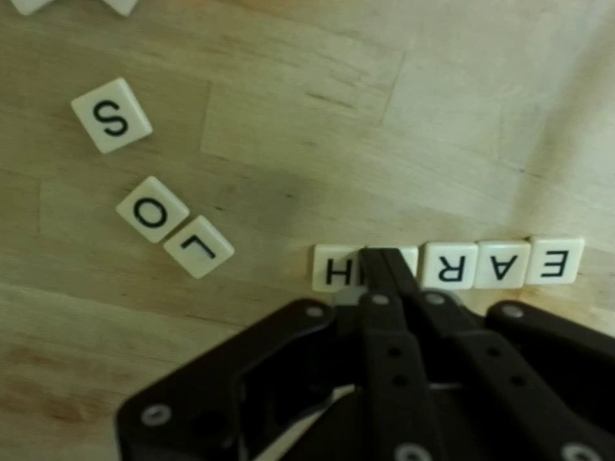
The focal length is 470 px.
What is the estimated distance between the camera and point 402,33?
0.142 metres

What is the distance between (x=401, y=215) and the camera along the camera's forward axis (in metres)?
0.169

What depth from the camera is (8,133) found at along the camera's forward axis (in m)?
0.152

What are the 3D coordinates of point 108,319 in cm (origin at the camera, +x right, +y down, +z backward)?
(-8.0, 3.5, -18.5)

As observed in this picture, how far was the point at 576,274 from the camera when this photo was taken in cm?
18.1

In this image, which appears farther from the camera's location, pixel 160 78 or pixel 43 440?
pixel 43 440

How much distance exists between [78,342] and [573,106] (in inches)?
7.94

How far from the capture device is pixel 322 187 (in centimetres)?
16.3

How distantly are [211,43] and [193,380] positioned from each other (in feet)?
0.326

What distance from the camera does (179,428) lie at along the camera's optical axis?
8.2 centimetres

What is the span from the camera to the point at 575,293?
7.29 inches

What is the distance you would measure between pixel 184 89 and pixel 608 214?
153 millimetres

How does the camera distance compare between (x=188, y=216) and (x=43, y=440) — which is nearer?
(x=188, y=216)

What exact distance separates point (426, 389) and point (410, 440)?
0.056 feet

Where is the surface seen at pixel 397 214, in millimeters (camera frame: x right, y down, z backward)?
(32, -6, -168)

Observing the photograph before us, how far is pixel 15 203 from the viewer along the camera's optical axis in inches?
6.40

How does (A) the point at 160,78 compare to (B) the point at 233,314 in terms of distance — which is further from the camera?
(B) the point at 233,314

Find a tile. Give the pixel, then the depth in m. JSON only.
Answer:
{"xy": [500, 264], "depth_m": 0.174}
